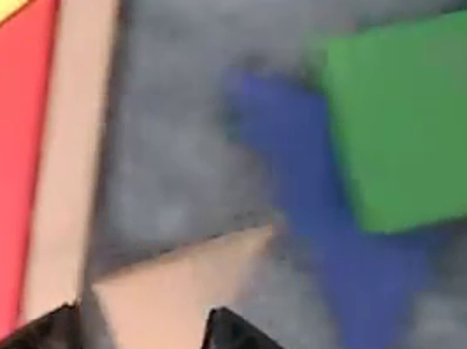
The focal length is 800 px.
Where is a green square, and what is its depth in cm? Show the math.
Position in the image: (438, 135)
Edge pixels: (406, 23), (459, 216)
Size in pixels = sqrt((459 - 406)**2 + (216 - 23)**2) = 200 px
True size ~ 3.4 cm
Depth = focal length * true size / size in pixels = 800 * 3.4 / 200 = 13.6 cm
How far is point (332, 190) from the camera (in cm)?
15.0
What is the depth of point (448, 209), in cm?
13.8
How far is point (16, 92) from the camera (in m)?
0.146
